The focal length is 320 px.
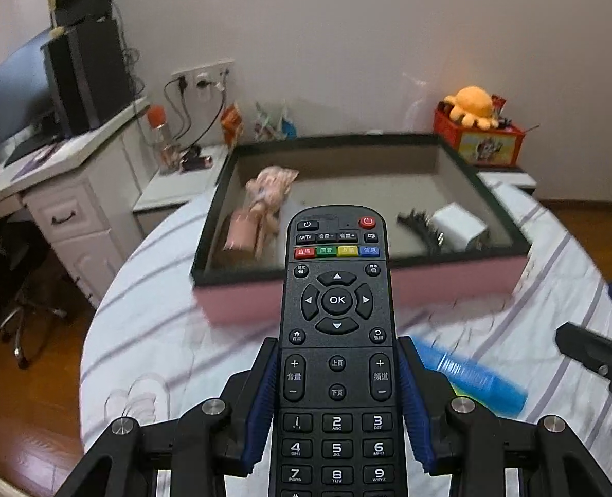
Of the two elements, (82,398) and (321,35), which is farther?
(321,35)

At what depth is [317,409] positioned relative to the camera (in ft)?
0.310

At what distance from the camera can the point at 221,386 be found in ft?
0.704

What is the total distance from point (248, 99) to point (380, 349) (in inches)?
47.51

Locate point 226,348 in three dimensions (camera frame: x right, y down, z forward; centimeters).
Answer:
(-6.5, 7.9, 24.0)

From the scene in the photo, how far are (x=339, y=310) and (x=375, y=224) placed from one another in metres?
0.046

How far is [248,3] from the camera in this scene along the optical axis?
866 mm

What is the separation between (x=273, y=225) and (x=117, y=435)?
0.269 meters

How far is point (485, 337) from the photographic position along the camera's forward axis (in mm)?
222

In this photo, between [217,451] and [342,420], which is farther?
[342,420]

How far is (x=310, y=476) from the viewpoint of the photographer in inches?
3.15

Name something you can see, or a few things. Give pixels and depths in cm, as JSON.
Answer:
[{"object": "black remote", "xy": [337, 379], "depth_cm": 10.1}]

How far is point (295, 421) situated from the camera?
92mm

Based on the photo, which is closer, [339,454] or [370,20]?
[339,454]

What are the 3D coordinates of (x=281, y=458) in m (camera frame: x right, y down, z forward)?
(-0.009, 0.067, 0.085)

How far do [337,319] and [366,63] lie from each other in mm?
1177

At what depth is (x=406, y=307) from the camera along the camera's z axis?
0.255 meters

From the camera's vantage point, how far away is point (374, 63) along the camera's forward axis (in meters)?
1.025
